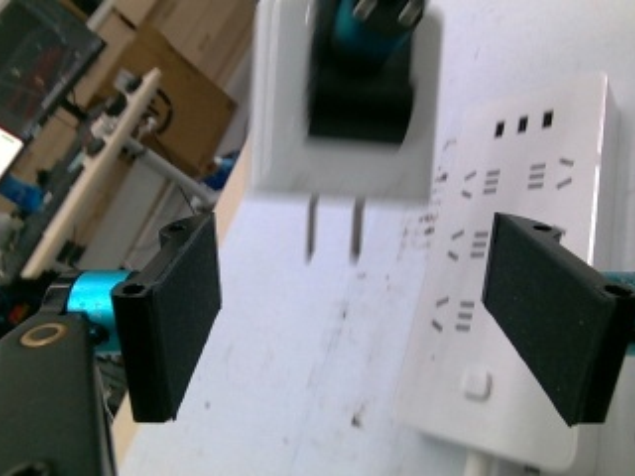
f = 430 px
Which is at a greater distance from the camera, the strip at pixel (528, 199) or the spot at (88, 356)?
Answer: The strip at pixel (528, 199).
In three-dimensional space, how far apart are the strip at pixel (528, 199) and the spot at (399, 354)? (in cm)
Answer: 11.8 cm.
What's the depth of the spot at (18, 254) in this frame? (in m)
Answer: 1.362 m.
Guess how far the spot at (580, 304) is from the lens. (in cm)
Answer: 7.6 cm.
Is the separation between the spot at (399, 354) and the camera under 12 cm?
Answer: Nope.
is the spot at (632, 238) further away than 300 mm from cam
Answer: Nope.
